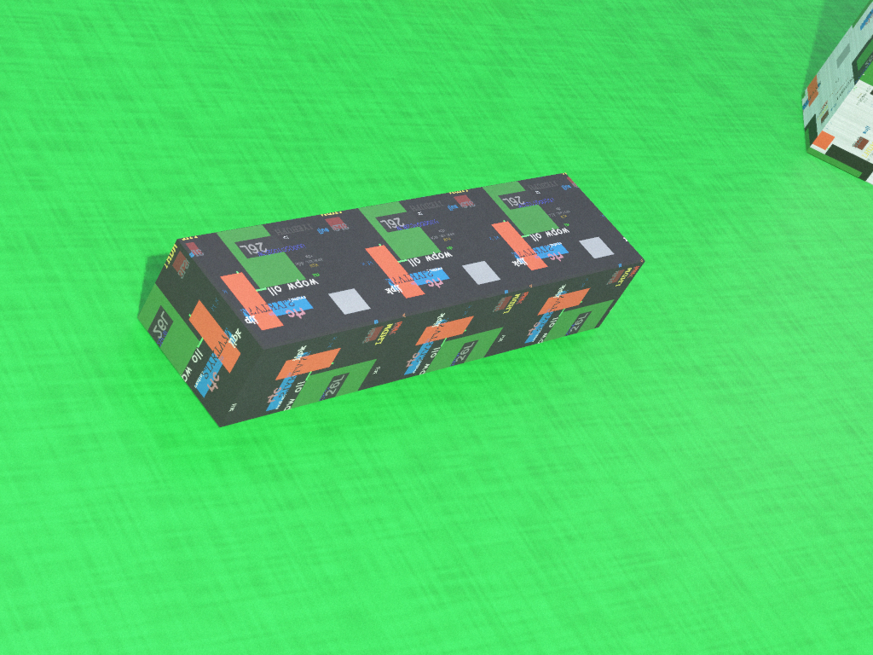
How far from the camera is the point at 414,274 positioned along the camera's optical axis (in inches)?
25.59

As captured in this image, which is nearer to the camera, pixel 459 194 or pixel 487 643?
pixel 487 643

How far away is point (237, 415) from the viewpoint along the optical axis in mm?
610

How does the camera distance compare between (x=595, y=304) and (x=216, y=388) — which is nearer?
(x=216, y=388)

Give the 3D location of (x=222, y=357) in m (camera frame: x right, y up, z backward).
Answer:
(-0.066, -0.009, -0.602)

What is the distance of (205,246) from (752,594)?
223 millimetres

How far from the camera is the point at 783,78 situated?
97.8 centimetres

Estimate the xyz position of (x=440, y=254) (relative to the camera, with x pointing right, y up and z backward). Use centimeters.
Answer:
(0.1, 2.5, -66.5)

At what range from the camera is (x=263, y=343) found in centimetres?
58.9

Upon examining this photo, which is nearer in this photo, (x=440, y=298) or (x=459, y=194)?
(x=440, y=298)

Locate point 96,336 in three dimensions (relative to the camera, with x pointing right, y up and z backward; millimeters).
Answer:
(-107, -3, -615)

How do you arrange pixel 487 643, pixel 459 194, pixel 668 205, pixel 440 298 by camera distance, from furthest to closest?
pixel 668 205 → pixel 459 194 → pixel 440 298 → pixel 487 643

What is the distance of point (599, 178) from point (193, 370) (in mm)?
268

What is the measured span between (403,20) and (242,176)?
16.6cm

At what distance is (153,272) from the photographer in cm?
64.9

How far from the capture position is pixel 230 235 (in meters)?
0.62

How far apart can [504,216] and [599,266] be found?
0.04 metres

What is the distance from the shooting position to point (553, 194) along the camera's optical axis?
2.382 feet

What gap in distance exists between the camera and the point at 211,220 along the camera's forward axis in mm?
684

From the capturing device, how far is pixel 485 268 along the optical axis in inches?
26.43

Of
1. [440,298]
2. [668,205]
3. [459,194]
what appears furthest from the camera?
[668,205]

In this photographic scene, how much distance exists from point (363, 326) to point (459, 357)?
73 millimetres

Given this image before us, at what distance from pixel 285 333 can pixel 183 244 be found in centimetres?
4.4
